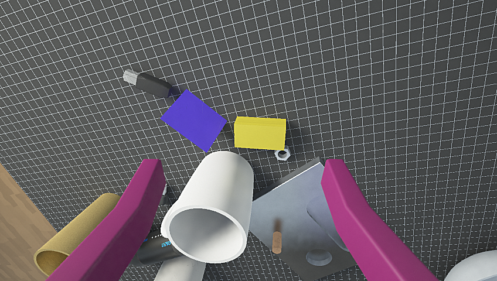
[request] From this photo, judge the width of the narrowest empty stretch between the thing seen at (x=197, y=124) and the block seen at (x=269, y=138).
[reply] Approx. 1.2 centimetres
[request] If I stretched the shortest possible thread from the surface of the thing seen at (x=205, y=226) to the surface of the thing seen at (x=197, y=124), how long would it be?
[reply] Approx. 2.3 centimetres
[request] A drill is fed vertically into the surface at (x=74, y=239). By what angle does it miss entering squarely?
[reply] Approx. 84°
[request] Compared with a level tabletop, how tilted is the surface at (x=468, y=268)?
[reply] Approx. 68°
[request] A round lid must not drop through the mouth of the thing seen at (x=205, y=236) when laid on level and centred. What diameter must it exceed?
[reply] Approx. 7.2 centimetres
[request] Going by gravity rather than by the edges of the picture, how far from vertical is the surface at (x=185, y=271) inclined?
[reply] Approx. 1°
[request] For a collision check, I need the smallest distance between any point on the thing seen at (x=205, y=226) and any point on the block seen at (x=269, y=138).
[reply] Approx. 1.9 centimetres
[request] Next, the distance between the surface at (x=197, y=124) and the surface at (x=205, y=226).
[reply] Approx. 12.0 centimetres
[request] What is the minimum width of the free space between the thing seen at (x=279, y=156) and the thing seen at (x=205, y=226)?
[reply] Approx. 3.6 centimetres
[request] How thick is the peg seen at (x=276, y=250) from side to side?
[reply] Approx. 1.2 centimetres
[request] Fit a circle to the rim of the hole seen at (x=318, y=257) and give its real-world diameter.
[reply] Approx. 3.6 centimetres
